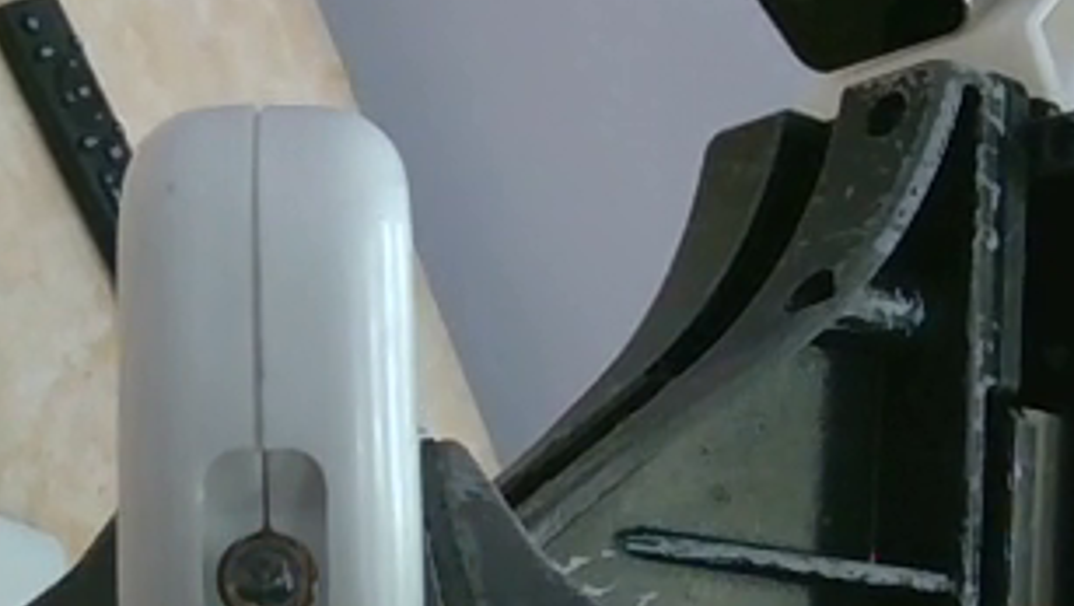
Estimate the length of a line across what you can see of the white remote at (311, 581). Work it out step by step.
True size ≈ 1.6 cm
Edge pixels: (120, 585), (421, 579)
Apparent size = √((421 − 120)² + (585 − 579)²) = 301 px
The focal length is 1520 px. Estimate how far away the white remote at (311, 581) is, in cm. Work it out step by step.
Distance from the camera = focal length × true size / apparent size = 1520 × 1.6 / 301 = 8.1 cm
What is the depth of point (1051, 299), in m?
0.228
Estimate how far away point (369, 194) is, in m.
0.084
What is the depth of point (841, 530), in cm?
21.8
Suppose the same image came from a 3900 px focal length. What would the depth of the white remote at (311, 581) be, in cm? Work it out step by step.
Distance from the camera = focal length × true size / apparent size = 3900 × 1.6 / 301 = 20.7 cm
